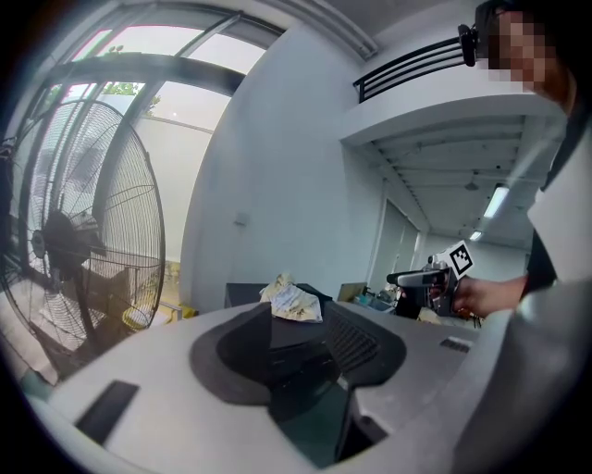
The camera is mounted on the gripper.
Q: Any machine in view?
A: yes
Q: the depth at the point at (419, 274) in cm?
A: about 23.1 centimetres
